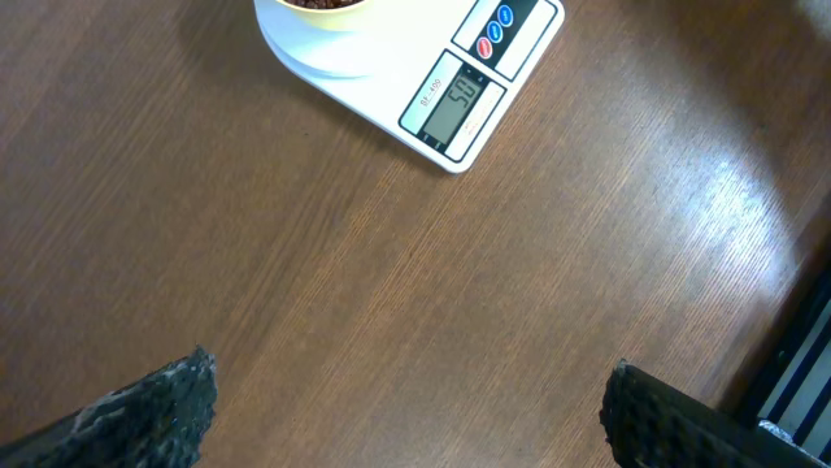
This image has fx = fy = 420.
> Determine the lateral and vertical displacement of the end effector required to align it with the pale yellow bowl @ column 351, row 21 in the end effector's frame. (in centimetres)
4.1 cm to the left / 7.6 cm up
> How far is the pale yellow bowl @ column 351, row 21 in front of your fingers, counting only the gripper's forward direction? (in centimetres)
about 22.8 cm
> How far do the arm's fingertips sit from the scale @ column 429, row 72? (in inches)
about 10.4 in
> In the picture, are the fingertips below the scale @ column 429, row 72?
yes
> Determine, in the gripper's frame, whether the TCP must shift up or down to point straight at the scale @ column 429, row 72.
up
